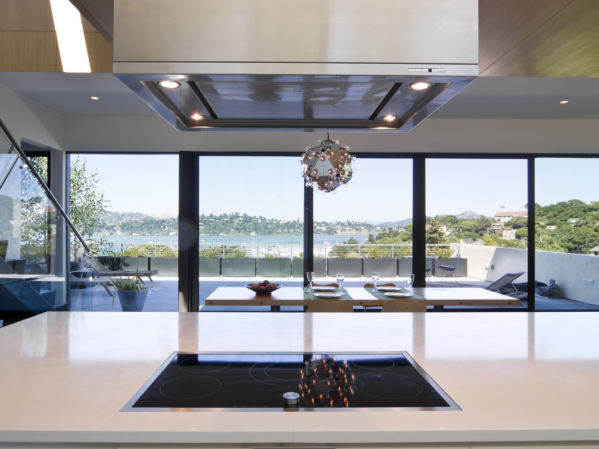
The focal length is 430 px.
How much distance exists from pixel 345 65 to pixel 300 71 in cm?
14

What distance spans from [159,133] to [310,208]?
2.23m

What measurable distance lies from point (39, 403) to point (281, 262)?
4818 millimetres

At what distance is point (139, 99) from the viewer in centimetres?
503

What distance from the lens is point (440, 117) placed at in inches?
224

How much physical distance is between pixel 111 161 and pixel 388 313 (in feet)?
16.1

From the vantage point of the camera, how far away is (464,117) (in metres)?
5.70

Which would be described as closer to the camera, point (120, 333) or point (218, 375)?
point (218, 375)

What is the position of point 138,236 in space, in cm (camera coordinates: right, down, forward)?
(-221, 16, 594)

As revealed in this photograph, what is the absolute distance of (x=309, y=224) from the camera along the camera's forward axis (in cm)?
578

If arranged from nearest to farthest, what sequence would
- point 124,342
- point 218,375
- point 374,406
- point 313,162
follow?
point 374,406
point 218,375
point 124,342
point 313,162

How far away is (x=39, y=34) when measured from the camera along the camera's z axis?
150 inches

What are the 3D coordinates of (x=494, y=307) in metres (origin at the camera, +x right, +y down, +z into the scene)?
(2.61, 1.11, 5.87)

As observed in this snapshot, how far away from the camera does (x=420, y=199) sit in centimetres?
584

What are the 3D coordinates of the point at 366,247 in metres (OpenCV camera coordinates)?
(0.90, 0.31, 5.88)

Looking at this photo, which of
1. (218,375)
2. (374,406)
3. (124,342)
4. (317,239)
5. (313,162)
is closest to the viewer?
(374,406)

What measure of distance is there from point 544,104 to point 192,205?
4472mm

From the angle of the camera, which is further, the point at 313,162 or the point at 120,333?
the point at 313,162

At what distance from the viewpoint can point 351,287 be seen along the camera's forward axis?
15.2 ft

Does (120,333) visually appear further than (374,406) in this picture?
Yes

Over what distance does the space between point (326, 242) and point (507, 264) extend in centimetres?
247

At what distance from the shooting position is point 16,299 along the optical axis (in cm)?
312

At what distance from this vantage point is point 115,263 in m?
5.94
